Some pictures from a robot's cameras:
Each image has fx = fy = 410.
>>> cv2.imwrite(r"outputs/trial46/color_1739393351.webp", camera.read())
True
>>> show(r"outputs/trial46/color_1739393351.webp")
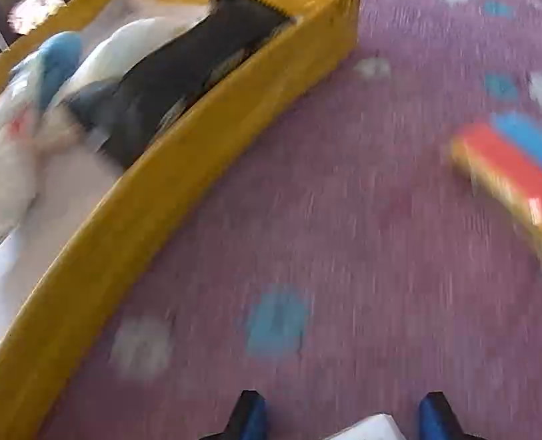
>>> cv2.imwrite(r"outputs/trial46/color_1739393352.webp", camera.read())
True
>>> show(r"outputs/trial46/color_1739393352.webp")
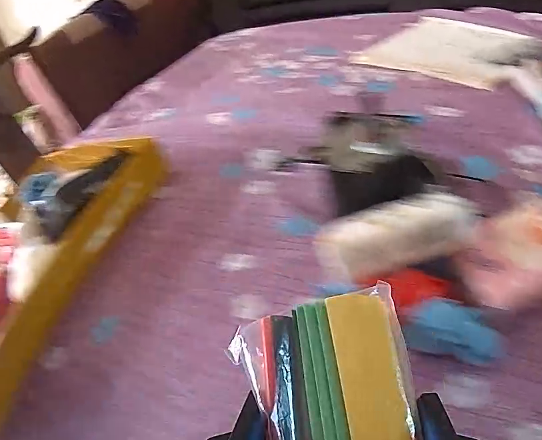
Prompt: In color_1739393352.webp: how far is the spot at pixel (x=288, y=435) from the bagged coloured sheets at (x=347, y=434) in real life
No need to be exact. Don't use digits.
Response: fifteen millimetres

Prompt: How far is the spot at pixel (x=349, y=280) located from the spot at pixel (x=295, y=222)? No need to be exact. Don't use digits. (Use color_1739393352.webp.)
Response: ninety-six millimetres

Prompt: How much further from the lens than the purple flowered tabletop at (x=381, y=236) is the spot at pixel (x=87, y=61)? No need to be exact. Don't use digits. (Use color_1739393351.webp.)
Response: forty-seven millimetres

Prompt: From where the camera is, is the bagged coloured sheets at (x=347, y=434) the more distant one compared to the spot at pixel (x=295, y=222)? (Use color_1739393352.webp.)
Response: no

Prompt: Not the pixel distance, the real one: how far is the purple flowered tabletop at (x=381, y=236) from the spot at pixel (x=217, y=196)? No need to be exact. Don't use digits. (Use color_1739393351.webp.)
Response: seventy millimetres

